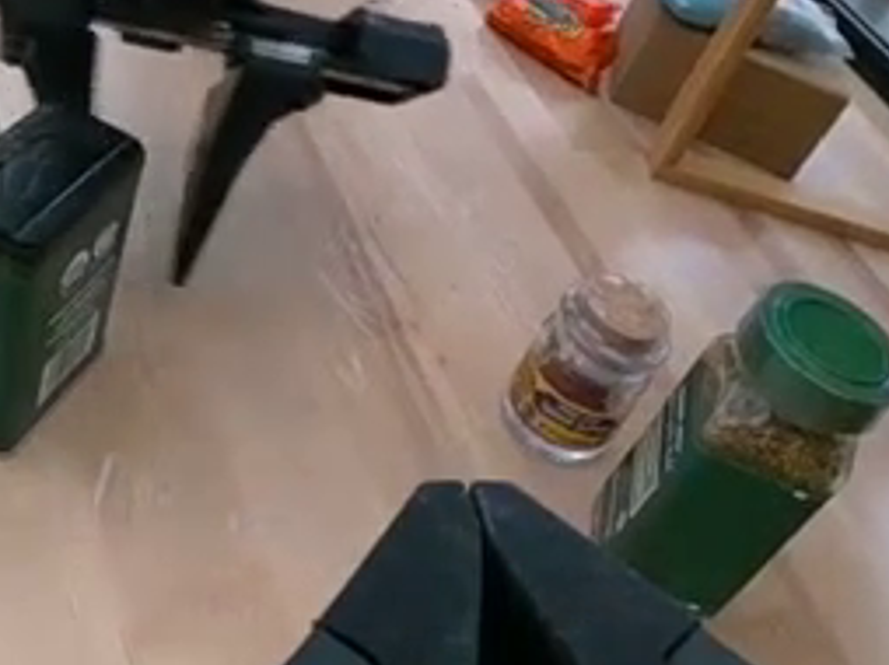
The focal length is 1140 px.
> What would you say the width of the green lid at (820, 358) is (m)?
0.042 m
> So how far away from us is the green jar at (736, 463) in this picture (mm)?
308 mm
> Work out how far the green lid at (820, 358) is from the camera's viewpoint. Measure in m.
0.293 m
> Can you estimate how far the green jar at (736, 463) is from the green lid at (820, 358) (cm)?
3.6 cm
